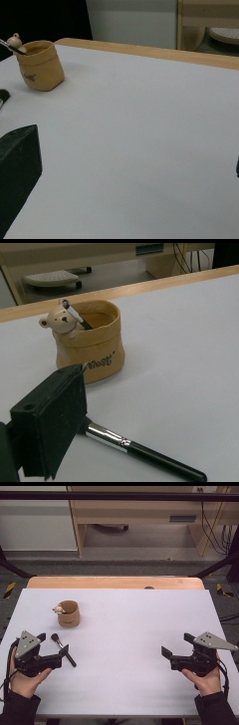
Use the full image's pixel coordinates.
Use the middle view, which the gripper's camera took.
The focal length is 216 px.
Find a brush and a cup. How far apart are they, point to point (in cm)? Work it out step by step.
Brush: at (137, 449), depth ≈ 19.6 cm
Cup: at (89, 341), depth ≈ 22.2 cm
Difference across the image ≈ 11.4 cm
Depth difference = 22.2 - 19.6 = 2.6 cm
Distance = √(difference across the image² + depth difference²) = √(11.4² + 2.6²) = 11.7 cm
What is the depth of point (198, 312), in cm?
40.1
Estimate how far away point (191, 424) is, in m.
0.227
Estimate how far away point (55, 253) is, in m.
1.255
